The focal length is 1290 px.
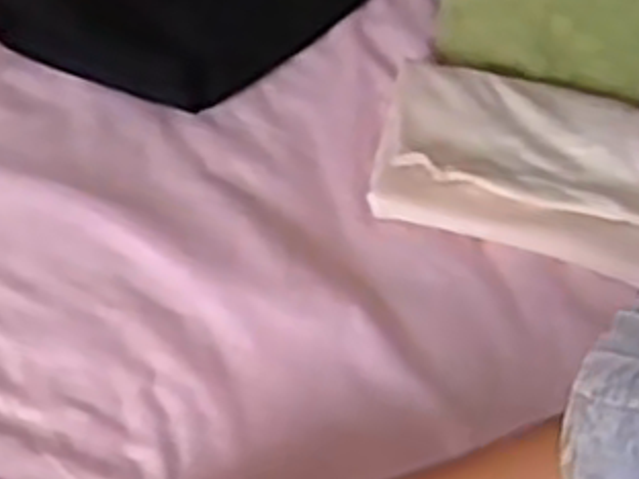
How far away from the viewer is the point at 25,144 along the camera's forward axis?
2.490ft

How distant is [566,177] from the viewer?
70.2 cm

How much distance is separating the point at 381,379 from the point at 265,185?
150mm

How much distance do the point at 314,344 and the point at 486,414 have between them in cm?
10.0

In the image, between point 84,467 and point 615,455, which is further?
point 84,467

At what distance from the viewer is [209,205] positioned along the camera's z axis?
737 millimetres

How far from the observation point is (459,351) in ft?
2.187

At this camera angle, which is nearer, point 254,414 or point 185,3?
point 254,414

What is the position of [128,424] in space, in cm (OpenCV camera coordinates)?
(-9.7, 9.5, 67.3)

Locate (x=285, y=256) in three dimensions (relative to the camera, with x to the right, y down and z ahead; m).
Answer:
(-0.018, 0.010, 0.713)

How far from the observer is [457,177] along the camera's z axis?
0.710 m

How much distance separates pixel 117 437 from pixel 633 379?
324 mm

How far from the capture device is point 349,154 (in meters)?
0.761

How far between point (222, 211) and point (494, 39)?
0.195 metres

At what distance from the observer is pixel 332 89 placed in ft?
2.583

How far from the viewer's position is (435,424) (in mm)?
642

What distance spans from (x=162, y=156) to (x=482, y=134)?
0.185 metres

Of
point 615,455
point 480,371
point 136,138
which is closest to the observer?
point 615,455

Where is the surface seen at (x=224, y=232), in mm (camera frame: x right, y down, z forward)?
(-52, -4, 725)

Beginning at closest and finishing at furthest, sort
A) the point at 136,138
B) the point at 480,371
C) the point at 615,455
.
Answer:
the point at 615,455 → the point at 480,371 → the point at 136,138

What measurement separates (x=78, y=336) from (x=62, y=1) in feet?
0.704

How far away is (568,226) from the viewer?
695mm
